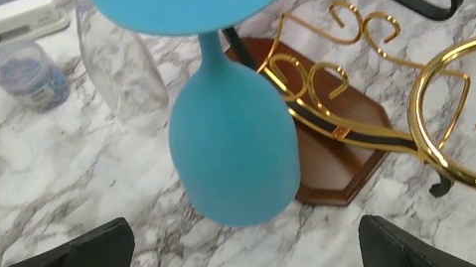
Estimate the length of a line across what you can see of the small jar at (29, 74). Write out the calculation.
Actual size ~ 5.6 cm
Endpoints: (11, 95), (47, 54)
Apparent size = sqrt((47 - 11)**2 + (95 - 54)**2) = 55 px
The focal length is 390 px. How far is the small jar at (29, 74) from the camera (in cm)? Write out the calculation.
Distance from the camera = focal length * actual size / apparent size = 390 * 5.6 / 55 = 39.7 cm
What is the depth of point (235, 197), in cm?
23.7
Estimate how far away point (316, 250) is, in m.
0.368
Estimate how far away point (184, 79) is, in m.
0.447
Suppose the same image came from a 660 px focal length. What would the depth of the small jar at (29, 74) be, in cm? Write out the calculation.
Distance from the camera = focal length * actual size / apparent size = 660 * 5.6 / 55 = 67.2 cm
